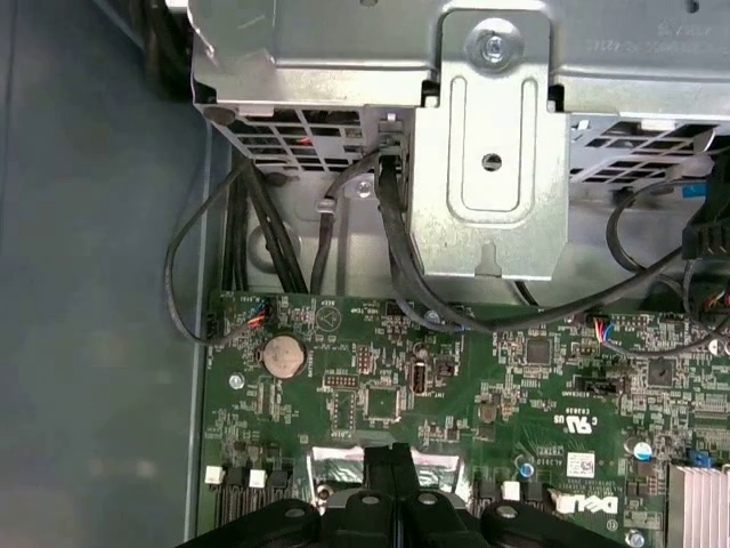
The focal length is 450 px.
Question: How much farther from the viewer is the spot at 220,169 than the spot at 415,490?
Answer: 10.9 cm.

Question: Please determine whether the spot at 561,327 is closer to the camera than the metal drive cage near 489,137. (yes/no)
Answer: No.

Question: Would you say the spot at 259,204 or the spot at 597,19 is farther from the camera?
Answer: The spot at 259,204.

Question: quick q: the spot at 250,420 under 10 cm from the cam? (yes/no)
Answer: No.

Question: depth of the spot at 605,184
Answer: 22.5 cm.

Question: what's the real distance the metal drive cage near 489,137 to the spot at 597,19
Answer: 5.0 cm.

